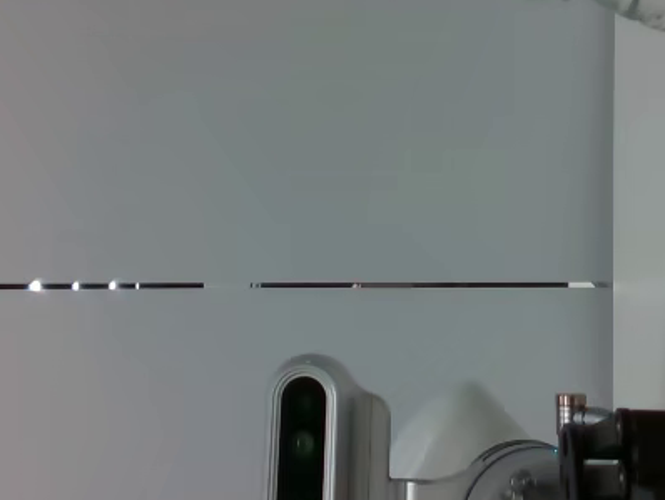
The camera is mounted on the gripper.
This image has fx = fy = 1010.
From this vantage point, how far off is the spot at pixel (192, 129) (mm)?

I'd estimate 842 mm.

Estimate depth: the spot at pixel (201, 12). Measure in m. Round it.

Estimated at 0.83 m.

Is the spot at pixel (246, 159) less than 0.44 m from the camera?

no

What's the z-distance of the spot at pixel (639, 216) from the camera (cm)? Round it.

77 cm, roughly.

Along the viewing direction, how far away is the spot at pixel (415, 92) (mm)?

844 mm from the camera.

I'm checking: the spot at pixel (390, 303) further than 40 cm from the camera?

yes

